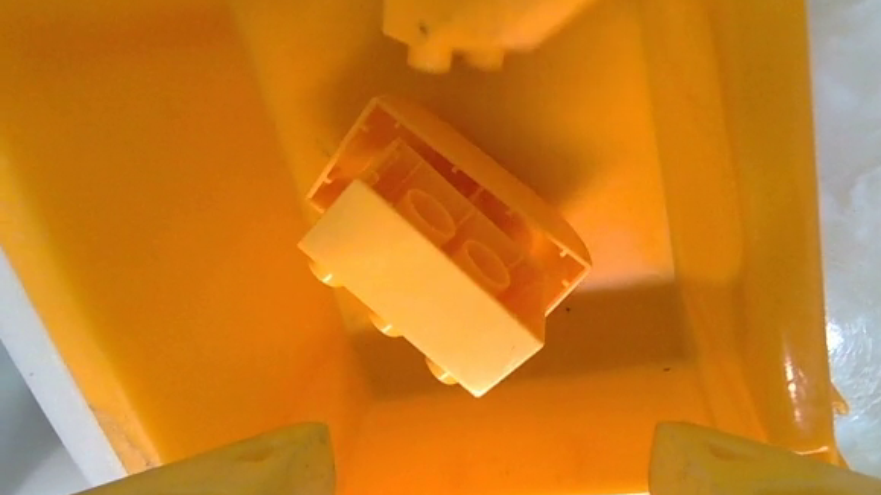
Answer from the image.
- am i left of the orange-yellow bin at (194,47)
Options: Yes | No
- No
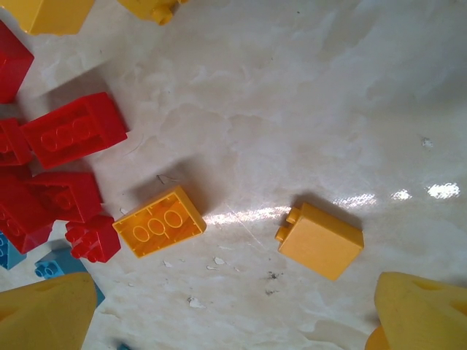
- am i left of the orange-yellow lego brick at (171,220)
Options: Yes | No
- No
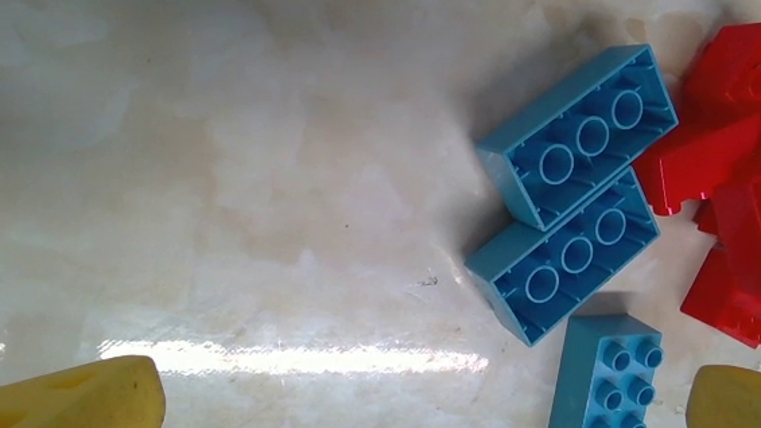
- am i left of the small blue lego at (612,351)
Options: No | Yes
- Yes
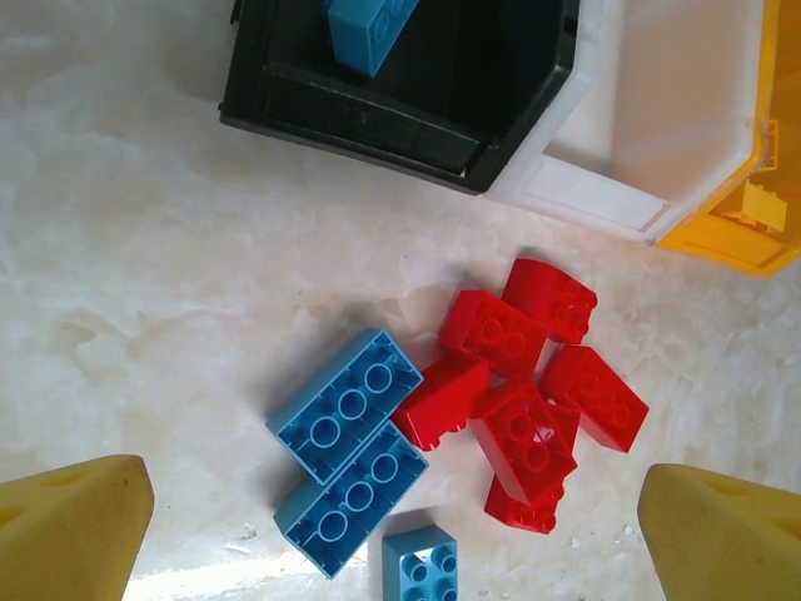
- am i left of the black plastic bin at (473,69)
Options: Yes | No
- Yes
